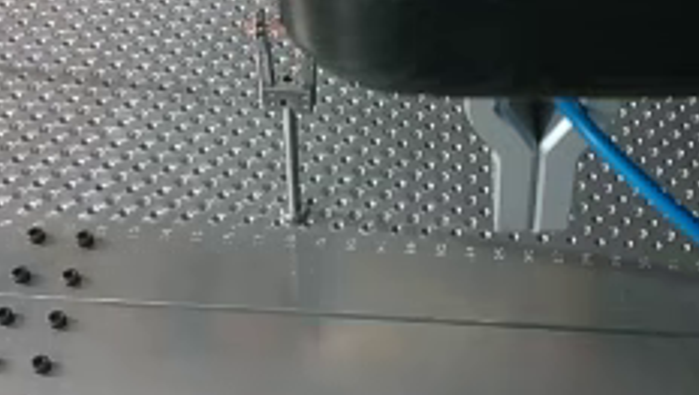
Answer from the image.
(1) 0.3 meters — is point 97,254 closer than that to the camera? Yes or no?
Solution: no
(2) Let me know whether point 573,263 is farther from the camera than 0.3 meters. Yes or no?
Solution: yes
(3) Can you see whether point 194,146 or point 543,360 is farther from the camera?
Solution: point 194,146
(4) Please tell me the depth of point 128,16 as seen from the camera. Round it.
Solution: 0.76 meters
